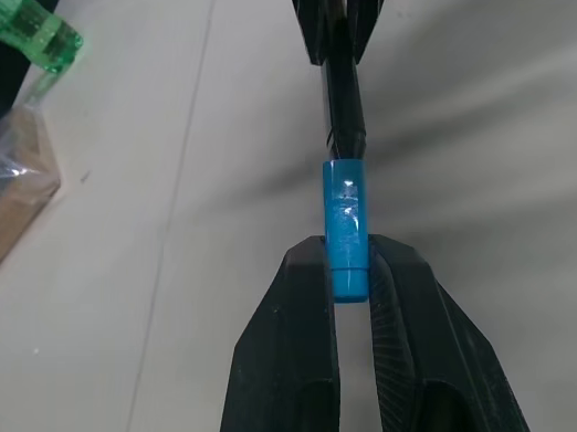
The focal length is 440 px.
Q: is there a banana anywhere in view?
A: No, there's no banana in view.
Q: Am I right that the spot near (346, 229) is closer to the camera than the surface at (296, 309), or not?
A: no
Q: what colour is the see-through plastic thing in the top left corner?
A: Bright green
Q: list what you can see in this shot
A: Black gripper fingers, a pen or marker with a blue end, a green translucent item, and a brown object with clear plastic, on a pale surface.
